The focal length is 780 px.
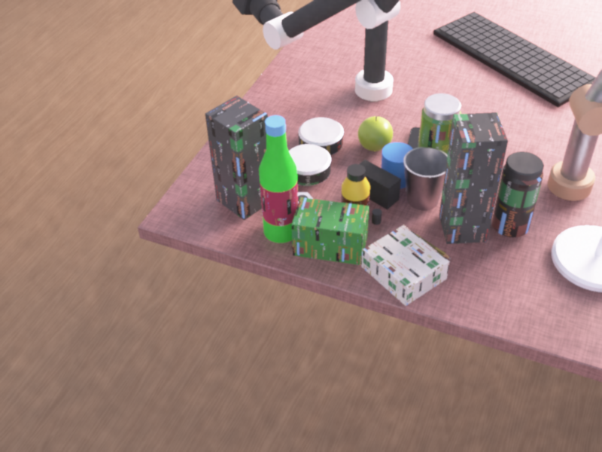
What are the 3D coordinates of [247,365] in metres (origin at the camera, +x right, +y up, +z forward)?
(-0.153, -0.403, 2.240)

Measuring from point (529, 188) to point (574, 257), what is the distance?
137 mm

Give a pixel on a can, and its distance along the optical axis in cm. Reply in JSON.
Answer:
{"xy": [322, 134], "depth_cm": 145.4}

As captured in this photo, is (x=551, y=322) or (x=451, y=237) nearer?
(x=551, y=322)

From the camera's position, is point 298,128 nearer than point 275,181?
No

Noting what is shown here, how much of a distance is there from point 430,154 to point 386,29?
0.299 meters

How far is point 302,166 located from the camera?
1391 millimetres

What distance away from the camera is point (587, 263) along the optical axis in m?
1.234

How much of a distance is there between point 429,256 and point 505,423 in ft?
3.462

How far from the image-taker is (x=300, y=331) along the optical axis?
2.324 meters

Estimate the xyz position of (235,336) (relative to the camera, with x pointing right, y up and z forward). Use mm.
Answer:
(-196, -329, 2316)

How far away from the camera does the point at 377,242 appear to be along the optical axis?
1241 millimetres

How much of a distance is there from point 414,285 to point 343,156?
0.370 meters

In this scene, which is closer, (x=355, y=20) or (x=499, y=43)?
(x=499, y=43)

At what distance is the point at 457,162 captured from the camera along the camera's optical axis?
1184mm

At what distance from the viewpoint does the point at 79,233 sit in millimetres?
2639

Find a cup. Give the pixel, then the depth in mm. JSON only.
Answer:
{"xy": [424, 186], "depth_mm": 1303}

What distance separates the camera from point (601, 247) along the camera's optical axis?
122.7cm

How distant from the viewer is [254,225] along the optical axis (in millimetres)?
1336

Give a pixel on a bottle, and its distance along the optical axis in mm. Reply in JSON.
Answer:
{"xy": [278, 183], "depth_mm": 1211}
